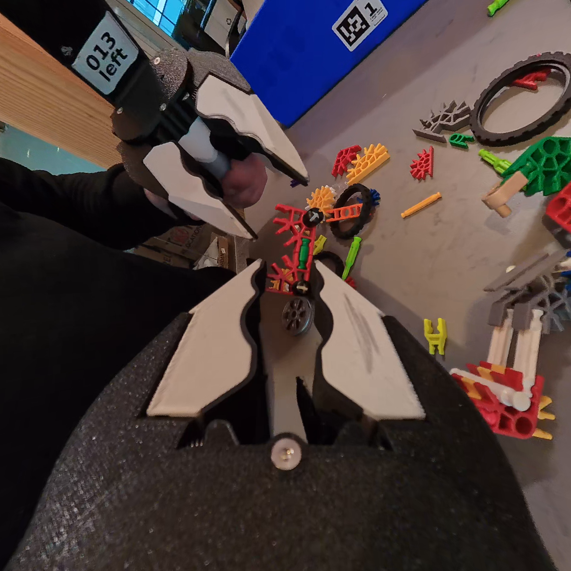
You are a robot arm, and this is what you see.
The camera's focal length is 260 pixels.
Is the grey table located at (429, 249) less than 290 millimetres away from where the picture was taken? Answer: yes
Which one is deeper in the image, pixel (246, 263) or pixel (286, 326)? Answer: pixel (246, 263)
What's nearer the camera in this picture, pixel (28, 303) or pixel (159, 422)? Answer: pixel (159, 422)
